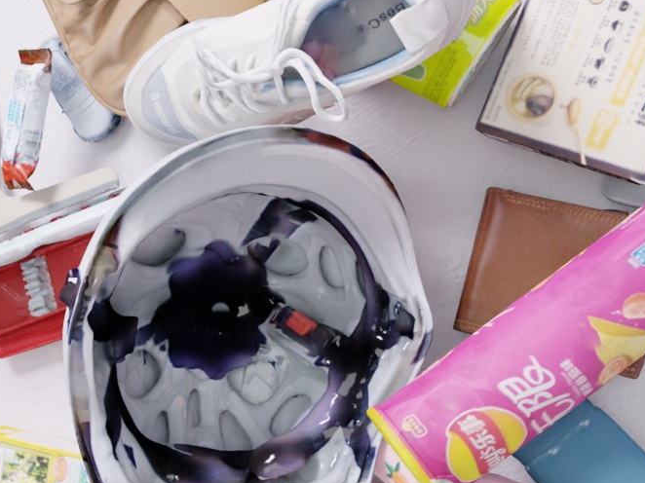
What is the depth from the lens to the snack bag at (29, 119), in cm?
65.9
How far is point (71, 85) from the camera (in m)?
0.677
